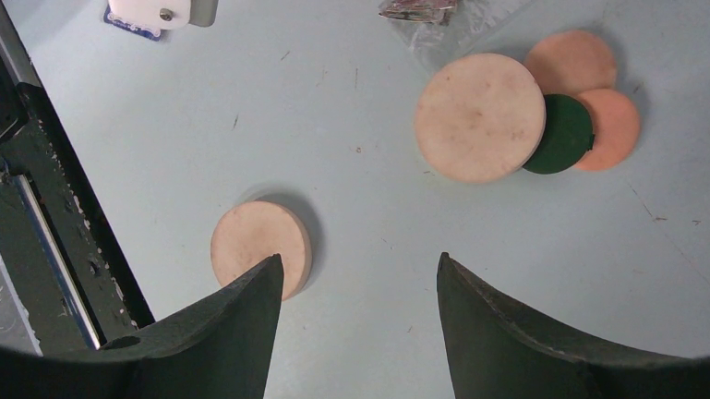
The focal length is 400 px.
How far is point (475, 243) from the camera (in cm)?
29.0
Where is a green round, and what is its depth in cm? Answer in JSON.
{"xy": [567, 139], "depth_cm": 25.6}
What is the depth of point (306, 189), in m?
0.327
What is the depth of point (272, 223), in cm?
32.1
